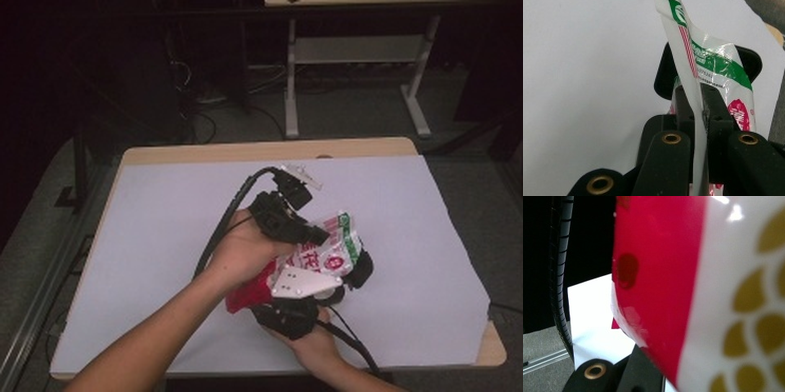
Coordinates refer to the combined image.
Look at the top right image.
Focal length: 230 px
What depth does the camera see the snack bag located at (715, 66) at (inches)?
5.2 in.
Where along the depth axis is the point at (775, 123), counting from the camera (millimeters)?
1043 mm.
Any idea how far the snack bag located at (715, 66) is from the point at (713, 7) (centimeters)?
28.6 cm.
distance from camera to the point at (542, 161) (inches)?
10.3 in.
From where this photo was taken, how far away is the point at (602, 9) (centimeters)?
34.5 cm.
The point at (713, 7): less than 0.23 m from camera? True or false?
False.
